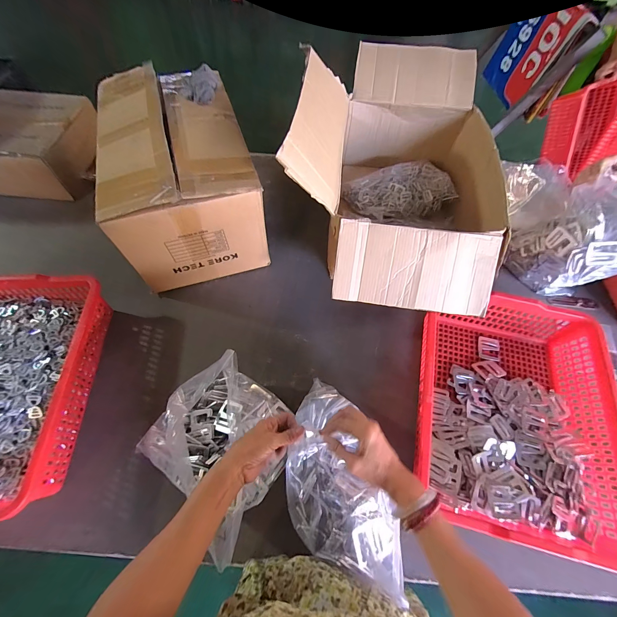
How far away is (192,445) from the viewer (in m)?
0.552

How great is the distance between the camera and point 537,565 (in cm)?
52.0

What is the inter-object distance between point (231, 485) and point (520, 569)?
558 mm

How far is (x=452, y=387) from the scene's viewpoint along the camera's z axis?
0.685 m

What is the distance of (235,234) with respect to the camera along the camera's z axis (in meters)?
0.714

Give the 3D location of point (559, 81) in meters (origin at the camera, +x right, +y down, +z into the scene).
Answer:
(1.257, -1.134, 1.431)

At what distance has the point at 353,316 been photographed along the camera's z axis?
778 mm

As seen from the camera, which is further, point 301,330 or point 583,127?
point 583,127

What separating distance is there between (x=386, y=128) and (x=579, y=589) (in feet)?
4.047

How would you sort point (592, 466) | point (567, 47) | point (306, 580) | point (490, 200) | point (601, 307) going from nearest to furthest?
point (306, 580), point (592, 466), point (490, 200), point (601, 307), point (567, 47)

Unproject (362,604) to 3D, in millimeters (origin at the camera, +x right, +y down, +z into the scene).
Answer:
(70, 384, 372)

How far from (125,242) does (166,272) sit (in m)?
0.129

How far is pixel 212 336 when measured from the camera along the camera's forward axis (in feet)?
2.395

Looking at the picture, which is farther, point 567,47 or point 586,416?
point 567,47

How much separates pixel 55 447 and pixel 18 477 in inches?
2.72

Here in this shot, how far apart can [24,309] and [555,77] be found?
2.230 m

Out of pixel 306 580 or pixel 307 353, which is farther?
pixel 307 353

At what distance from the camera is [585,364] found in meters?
0.633

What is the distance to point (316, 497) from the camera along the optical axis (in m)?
0.509

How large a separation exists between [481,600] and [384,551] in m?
0.195

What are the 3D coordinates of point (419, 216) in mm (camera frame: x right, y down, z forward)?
(366, -303, 944)

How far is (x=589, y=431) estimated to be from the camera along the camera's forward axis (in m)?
0.591

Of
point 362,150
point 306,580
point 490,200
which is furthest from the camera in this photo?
point 362,150
